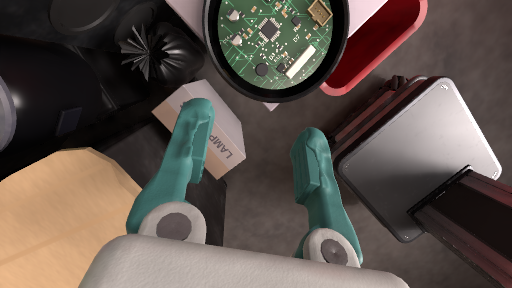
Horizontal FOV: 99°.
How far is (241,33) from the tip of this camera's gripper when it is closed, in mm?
56

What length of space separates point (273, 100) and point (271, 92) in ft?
0.056

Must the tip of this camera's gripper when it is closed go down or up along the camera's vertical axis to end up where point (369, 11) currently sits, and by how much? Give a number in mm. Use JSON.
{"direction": "up", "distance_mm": 79}

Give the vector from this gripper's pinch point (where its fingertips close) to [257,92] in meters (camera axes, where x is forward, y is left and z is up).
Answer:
(0.024, -0.001, 0.027)

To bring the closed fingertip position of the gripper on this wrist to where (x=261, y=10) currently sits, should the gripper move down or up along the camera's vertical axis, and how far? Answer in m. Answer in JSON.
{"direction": "up", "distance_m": 0.067}

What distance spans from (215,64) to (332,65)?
69 mm

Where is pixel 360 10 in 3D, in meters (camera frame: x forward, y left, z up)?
(0.142, -0.068, 0.086)

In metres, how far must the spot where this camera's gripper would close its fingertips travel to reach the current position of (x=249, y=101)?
0.701

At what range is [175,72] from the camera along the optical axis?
56.6cm

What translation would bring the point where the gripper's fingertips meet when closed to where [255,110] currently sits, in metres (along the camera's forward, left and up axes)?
(0.698, 0.001, 0.118)

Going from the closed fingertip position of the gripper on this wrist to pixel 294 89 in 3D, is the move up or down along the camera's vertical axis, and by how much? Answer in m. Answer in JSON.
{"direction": "up", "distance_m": 0.029}

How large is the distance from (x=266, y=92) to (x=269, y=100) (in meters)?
0.017

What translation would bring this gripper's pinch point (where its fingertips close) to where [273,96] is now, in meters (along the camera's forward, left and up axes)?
(0.018, -0.012, 0.023)

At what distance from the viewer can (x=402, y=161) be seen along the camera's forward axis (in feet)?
2.180

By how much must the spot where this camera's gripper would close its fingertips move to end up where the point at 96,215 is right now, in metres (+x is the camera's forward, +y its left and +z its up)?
(0.004, 0.092, -0.049)

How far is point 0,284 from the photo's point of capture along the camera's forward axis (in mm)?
135

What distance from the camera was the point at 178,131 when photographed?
0.309 ft

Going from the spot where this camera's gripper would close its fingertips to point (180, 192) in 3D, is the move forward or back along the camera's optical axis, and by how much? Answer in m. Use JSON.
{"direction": "back", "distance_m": 0.050}

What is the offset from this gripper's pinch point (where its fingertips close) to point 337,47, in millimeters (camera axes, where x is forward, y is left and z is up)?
(9, -49, 51)

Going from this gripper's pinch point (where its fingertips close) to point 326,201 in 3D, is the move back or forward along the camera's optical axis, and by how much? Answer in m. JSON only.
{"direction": "back", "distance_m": 0.034}
